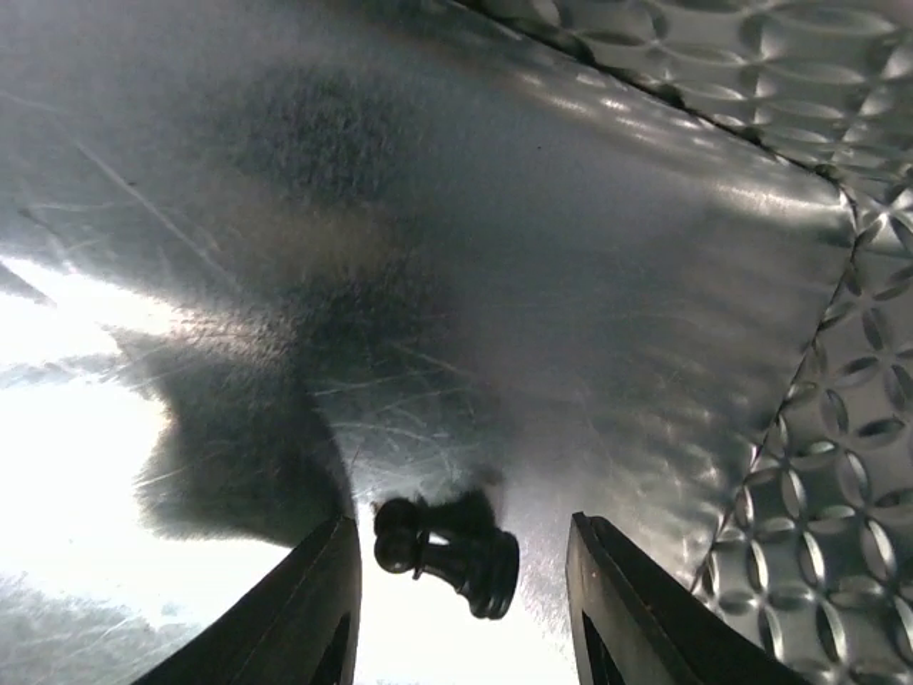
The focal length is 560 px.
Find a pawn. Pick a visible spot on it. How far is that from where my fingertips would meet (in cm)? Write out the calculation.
Where the fingertips would meet: at (465, 551), depth ~ 9.5 cm
Pawn: at (477, 560), depth ~ 9.6 cm
Forward = object depth - fingertip depth = 9.6 - 9.5 = 0.1 cm
Right of the fingertips ~ 0.2 cm
Down from the fingertips ~ 0.2 cm
Total distance = sqrt(forward**2 + right**2 + down**2) = sqrt(0.1**2 + 0.2**2 + 0.2**2) = 0.3 cm
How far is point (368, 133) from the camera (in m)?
0.08
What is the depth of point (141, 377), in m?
0.08
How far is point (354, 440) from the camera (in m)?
0.09
